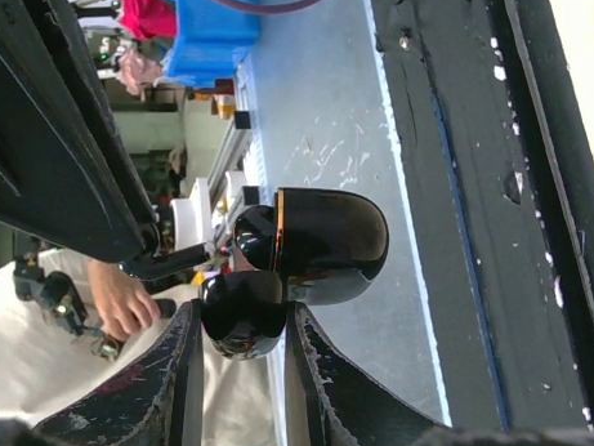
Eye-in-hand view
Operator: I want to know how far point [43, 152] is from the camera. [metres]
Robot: 0.142 m
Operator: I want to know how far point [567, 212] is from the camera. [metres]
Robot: 0.287 m
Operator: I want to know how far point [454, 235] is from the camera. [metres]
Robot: 0.366 m
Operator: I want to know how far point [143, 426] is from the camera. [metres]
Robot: 0.069 m
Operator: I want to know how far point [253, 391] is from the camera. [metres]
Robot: 1.034 m
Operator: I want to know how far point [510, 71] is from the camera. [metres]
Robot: 0.315 m
